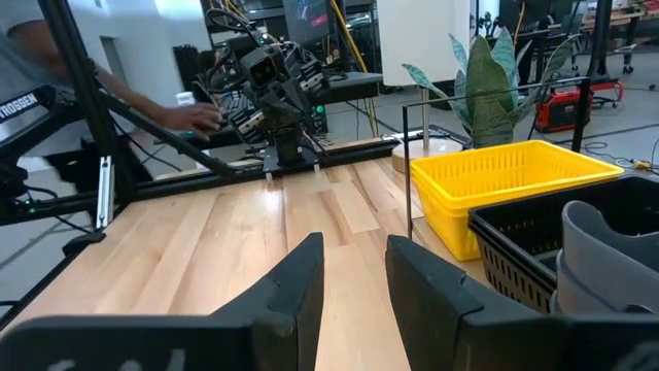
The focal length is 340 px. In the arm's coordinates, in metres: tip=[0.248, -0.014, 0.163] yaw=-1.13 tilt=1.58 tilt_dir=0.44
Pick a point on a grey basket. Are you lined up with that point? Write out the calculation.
Grey basket: at (610, 258)
Spot straight below the gripper: below the image
Offset right in the image ≈ 0.074 m
Offset up in the image ≈ -0.010 m, ignoring height (the point only appears above the landing spot because of the viewpoint)
Image right, in the arm's axes = (cos(yaw), sin(yaw)) = (cos(-1.13), sin(-1.13)) = (0.427, -0.904)
Image up, in the arm's axes = (-sin(yaw), cos(yaw)) = (0.904, 0.427)
Move = offset right · image right + offset up · image up = 0.074 · (0.427, -0.904) + (-0.010) · (0.904, 0.427) = (0.023, -0.071) m
Target = tip + move = (0.248, -0.014) + (0.023, -0.071) = (0.271, -0.085) m
Length of the move = √(0.023² + (-0.071)²) = 0.075 m
Lined up (within 0.02 m)? 0.075 ≥ 0.02, so no
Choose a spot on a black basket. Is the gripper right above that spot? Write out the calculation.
Black basket: at (516, 226)
Spot straight below the gripper: below the image
Offset right in the image ≈ 0.132 m
Offset up in the image ≈ 0.147 m
Image right, in the arm's axes = (cos(yaw), sin(yaw)) = (cos(-1.13), sin(-1.13)) = (0.427, -0.904)
Image up, in the arm's axes = (-sin(yaw), cos(yaw)) = (0.904, 0.427)
Move = offset right · image right + offset up · image up = 0.132 · (0.427, -0.904) + 0.147 · (0.904, 0.427) = (0.189, -0.057) m
Target = tip + move = (0.248, -0.014) + (0.189, -0.057) = (0.437, -0.071) m
Length of the move = √(0.189² + (-0.057)²) = 0.197 m
Lined up (within 0.02 m)? 0.197 ≥ 0.02, so no
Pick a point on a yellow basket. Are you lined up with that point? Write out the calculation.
Yellow basket: at (467, 179)
Spot straight below the gripper: below the image
Offset right in the image ≈ 0.138 m
Offset up in the image ≈ 0.263 m
Image right, in the arm's axes = (cos(yaw), sin(yaw)) = (cos(-1.13), sin(-1.13)) = (0.427, -0.904)
Image up, in the arm's axes = (-sin(yaw), cos(yaw)) = (0.904, 0.427)
Move = offset right · image right + offset up · image up = 0.138 · (0.427, -0.904) + 0.263 · (0.904, 0.427) = (0.297, -0.012) m
Target = tip + move = (0.248, -0.014) + (0.297, -0.012) = (0.545, -0.026) m
Length of the move = √(0.297² + (-0.012)²) = 0.297 m
Lined up (within 0.02 m)? 0.297 ≥ 0.02, so no
